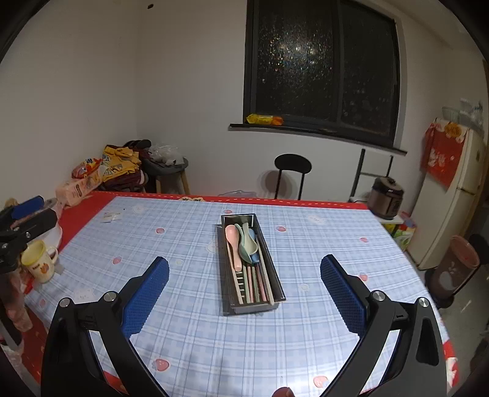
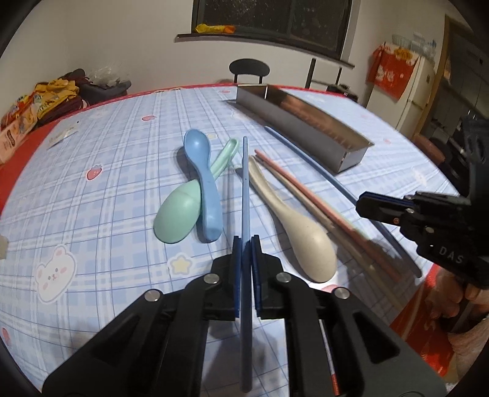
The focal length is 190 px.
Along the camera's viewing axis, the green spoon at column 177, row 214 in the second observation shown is 0.145 meters out.
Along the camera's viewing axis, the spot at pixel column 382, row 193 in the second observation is 0.222 meters out.
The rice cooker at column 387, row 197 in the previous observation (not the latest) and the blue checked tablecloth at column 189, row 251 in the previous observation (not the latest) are 1.304 meters apart.
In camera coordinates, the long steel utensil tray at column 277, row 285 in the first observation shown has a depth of 0.328 meters.
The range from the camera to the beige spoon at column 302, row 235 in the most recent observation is 0.143 meters.
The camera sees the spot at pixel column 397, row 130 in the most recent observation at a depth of 1.281 meters.
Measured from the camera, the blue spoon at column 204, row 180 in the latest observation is 0.167 meters away.
